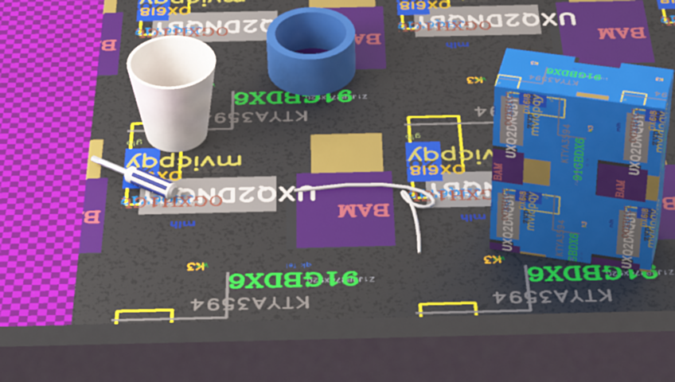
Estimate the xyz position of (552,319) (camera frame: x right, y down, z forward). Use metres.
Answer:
(0.145, 0.087, 1.605)

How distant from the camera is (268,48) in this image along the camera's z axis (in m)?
2.51

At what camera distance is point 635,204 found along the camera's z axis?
2.24 meters

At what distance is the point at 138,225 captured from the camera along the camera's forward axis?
2355mm

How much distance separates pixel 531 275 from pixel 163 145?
1.366 feet

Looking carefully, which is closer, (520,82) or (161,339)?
(161,339)

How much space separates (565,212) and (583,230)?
0.086 feet

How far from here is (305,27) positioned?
100.74 inches

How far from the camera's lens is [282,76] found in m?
2.51

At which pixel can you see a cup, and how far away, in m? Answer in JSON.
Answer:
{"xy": [173, 90], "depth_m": 2.376}

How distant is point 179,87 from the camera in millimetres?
2375

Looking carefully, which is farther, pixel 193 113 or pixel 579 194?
pixel 193 113

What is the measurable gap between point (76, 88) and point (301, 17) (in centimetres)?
117.1

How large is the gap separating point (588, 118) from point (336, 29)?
1.450 ft

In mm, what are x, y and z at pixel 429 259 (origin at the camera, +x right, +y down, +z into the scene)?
(90, 66, 2309)

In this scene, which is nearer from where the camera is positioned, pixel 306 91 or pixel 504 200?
pixel 504 200

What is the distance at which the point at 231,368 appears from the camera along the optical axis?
161.1 centimetres

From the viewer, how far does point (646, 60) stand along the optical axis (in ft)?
8.36
